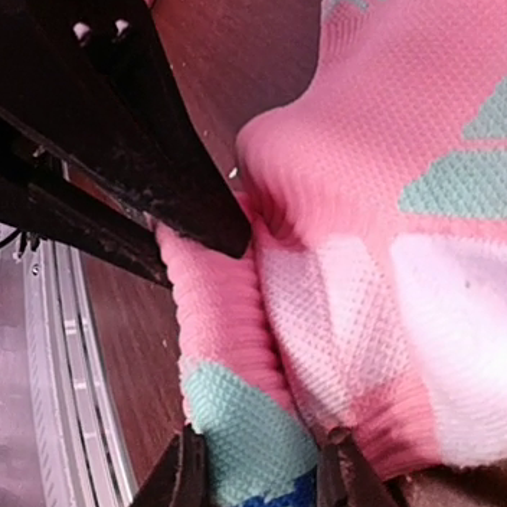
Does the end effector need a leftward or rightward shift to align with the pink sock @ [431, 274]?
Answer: right
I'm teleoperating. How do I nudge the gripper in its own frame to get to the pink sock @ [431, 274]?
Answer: right: 2.9 cm, up: 4.1 cm, forward: 0.5 cm
